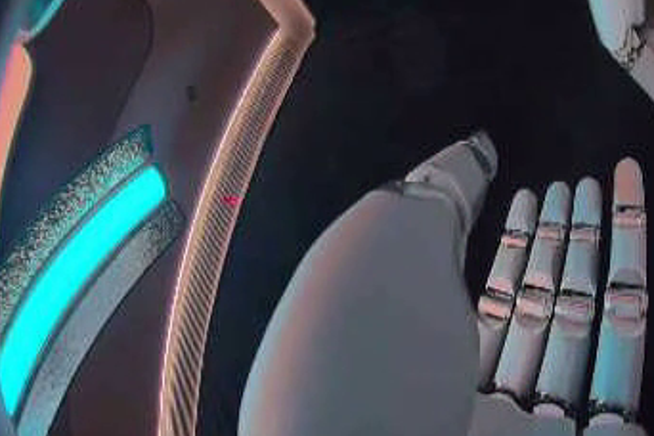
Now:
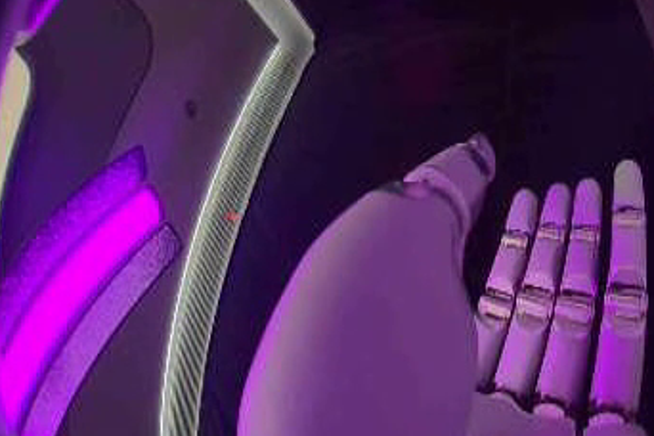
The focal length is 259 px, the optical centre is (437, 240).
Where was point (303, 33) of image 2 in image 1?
[303, 18]
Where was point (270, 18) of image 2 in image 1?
[271, 2]
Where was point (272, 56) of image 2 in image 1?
[272, 41]
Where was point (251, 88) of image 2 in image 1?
[252, 73]
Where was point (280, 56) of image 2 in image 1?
[280, 41]
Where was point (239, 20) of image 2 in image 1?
[241, 4]
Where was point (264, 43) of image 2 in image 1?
[265, 27]
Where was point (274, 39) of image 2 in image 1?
[274, 23]
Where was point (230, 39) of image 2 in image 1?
[231, 23]
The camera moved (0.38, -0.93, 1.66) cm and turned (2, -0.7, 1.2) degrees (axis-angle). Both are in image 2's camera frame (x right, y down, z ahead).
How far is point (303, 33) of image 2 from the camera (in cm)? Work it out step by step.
In image 1: (303, 18)
Lens distortion: too large to triangulate
Estimated depth ≈ 149.5 cm
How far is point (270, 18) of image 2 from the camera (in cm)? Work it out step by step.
In image 1: (271, 2)
Lens distortion: too large to triangulate
Estimated depth ≈ 129.2 cm
